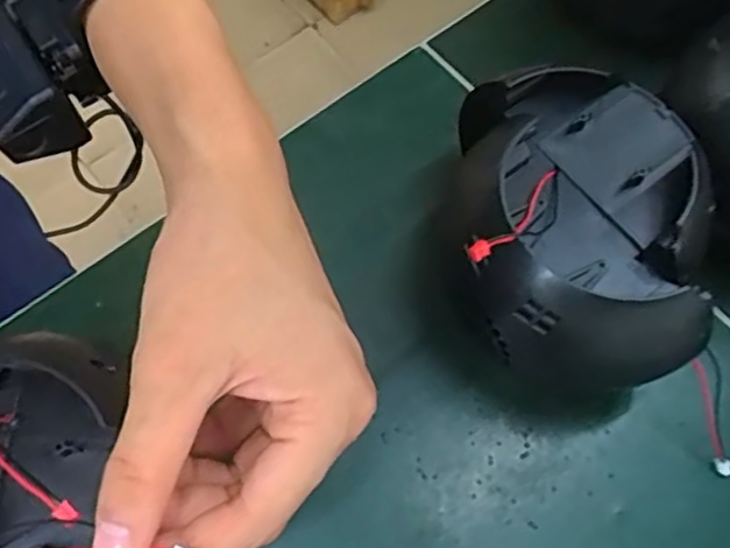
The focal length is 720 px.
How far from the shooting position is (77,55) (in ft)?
0.83

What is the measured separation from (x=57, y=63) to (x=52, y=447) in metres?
0.14

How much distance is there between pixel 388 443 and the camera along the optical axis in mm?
348

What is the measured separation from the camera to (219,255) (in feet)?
0.70

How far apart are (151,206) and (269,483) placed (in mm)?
1080

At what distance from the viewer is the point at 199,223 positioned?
0.712 ft

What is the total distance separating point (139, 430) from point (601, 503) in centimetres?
23.1

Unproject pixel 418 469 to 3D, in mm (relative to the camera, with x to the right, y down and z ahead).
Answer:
(25, 92, 342)

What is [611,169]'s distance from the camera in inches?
12.49

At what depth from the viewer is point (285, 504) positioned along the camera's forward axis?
0.21 meters

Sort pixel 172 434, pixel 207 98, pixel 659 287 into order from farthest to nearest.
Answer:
pixel 659 287, pixel 207 98, pixel 172 434

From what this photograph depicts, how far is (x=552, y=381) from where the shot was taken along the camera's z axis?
0.34m

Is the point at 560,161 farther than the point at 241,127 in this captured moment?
Yes

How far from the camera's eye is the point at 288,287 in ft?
0.71

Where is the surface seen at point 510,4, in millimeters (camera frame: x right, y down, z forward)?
(92, -171, 460)

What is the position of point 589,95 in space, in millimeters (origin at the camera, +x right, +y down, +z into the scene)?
(100, -80, 323)

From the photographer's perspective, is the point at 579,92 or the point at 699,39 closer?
the point at 579,92

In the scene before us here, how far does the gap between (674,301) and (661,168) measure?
0.201 ft

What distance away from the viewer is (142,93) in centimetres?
23.7

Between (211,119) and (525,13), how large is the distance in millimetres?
305

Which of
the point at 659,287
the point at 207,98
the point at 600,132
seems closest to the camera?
the point at 207,98

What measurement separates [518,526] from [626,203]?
15.2 centimetres
